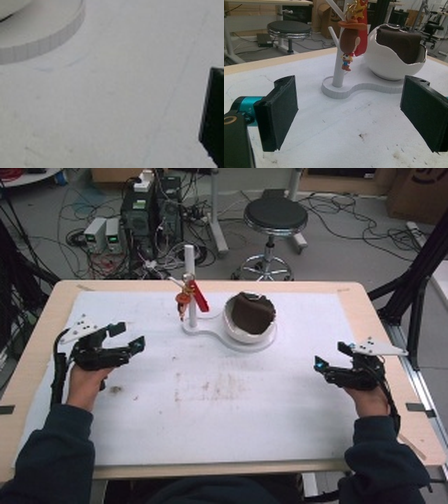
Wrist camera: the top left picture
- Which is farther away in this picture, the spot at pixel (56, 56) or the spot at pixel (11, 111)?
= spot at pixel (56, 56)
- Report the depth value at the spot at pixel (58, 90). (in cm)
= 23.4
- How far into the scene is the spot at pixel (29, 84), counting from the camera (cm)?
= 23.4
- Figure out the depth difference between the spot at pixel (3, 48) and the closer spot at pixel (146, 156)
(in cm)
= 3.7
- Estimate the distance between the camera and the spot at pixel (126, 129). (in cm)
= 21.8
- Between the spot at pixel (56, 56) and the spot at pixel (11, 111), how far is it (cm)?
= 6.5
